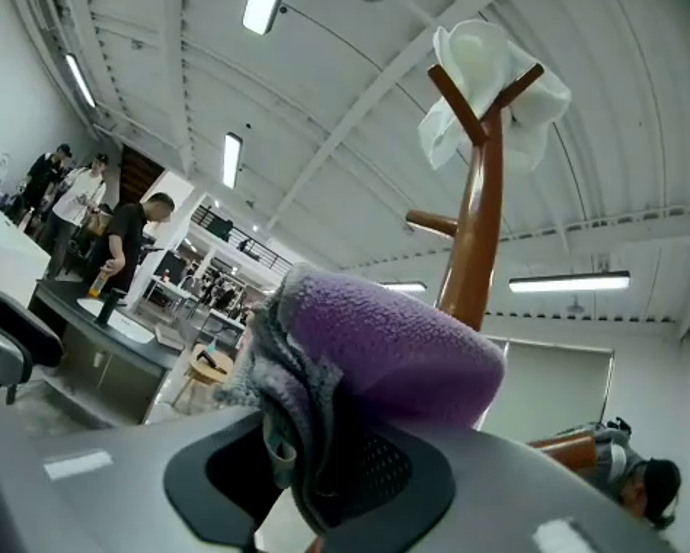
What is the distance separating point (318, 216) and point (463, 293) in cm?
331.1

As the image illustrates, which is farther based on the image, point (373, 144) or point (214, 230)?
point (214, 230)

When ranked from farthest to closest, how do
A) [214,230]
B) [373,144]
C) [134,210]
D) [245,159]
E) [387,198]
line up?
[214,230] → [245,159] → [387,198] → [373,144] → [134,210]

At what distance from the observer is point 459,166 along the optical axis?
5.367 feet

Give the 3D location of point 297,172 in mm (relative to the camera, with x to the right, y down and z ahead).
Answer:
(-560, -1294, 2558)

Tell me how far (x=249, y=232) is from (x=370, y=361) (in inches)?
184.10

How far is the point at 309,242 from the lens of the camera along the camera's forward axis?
4.274 m

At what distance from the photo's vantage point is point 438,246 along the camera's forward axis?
2.699 m

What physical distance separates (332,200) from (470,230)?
2.813 metres

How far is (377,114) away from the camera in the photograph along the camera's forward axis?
152.5cm

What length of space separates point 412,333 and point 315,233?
3869mm

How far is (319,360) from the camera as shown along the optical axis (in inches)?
2.87

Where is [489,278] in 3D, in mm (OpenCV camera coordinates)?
(99, 1, 140)

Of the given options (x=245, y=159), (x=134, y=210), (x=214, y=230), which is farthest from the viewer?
(x=214, y=230)

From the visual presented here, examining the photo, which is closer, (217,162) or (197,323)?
(217,162)

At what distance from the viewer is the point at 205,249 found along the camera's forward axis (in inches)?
154.91

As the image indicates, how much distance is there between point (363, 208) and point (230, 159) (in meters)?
1.727

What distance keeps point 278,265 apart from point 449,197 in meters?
3.445

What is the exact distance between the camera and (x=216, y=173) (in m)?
3.308

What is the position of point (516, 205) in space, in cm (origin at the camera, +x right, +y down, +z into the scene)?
(148.5, -61.7, 165.8)

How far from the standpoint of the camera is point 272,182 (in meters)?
2.941

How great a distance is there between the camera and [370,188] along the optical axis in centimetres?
232.6

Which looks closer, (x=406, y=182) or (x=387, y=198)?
(x=406, y=182)
